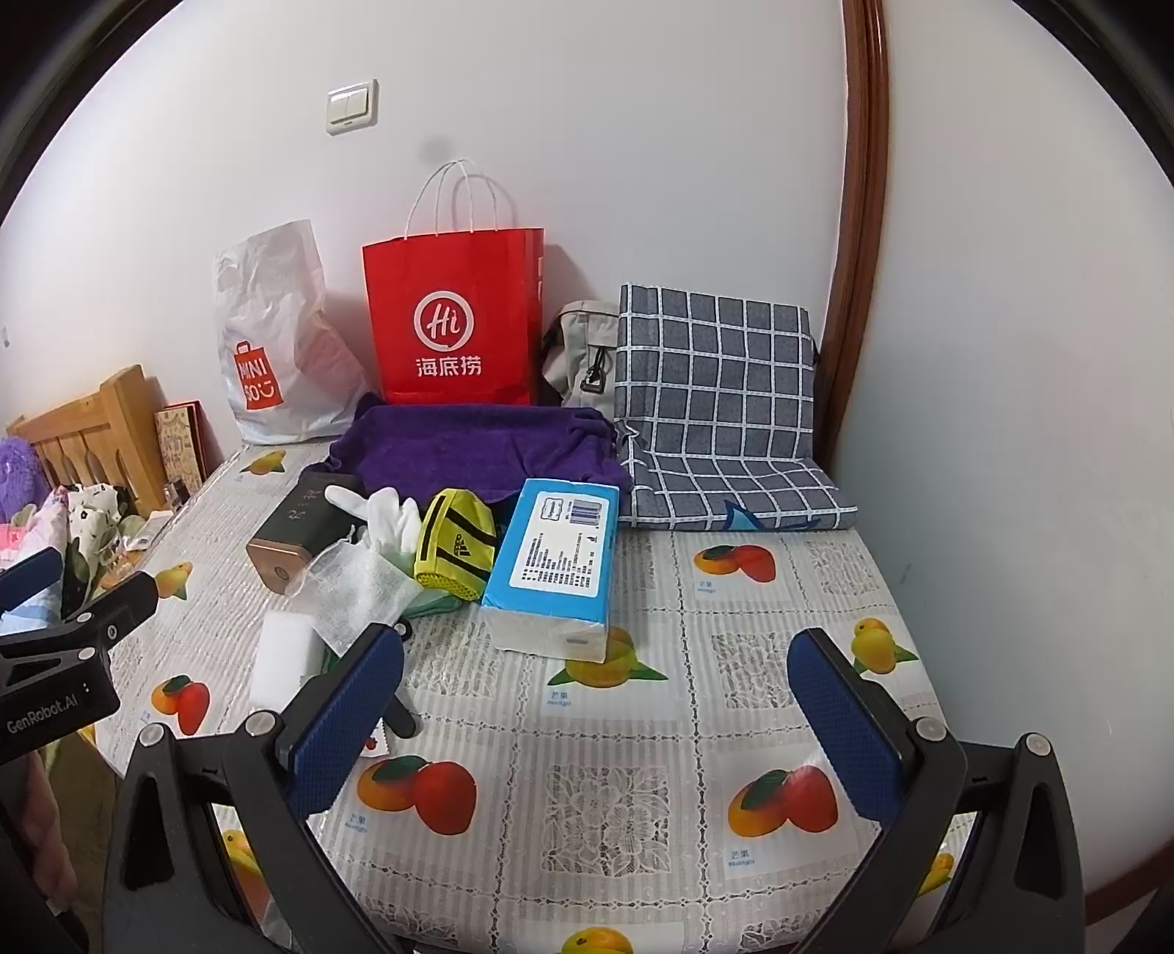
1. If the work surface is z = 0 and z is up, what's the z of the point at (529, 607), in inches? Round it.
2 in.
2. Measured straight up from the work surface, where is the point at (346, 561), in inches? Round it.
2 in.
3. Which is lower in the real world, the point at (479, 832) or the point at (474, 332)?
The point at (479, 832).
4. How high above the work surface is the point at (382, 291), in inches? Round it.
8 in.
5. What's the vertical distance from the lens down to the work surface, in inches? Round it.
12 in.
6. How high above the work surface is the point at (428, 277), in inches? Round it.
9 in.
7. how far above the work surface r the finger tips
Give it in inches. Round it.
8 in.
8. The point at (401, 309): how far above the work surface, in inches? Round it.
7 in.
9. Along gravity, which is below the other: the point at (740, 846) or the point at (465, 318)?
The point at (740, 846).
